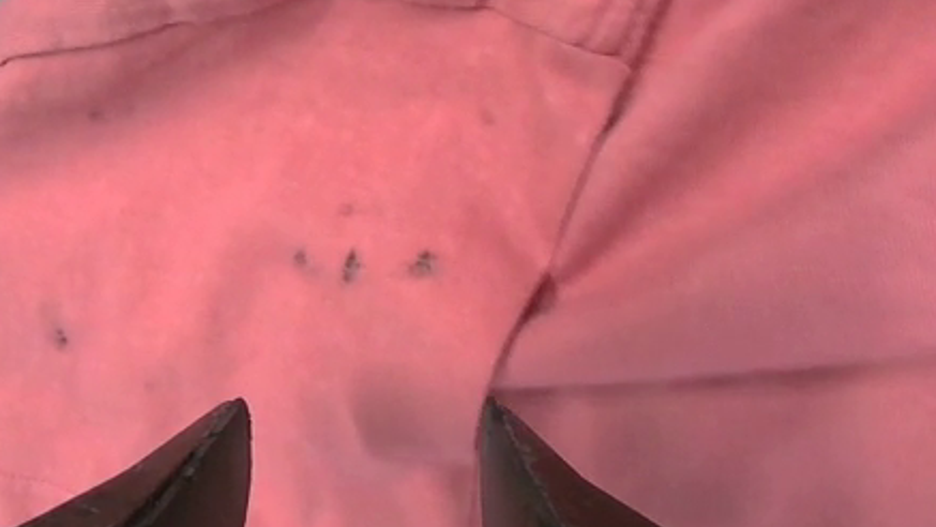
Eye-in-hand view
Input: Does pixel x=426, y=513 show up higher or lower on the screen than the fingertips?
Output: lower
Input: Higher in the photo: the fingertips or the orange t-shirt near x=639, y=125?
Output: the orange t-shirt near x=639, y=125
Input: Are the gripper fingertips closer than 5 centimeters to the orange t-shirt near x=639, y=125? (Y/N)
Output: N
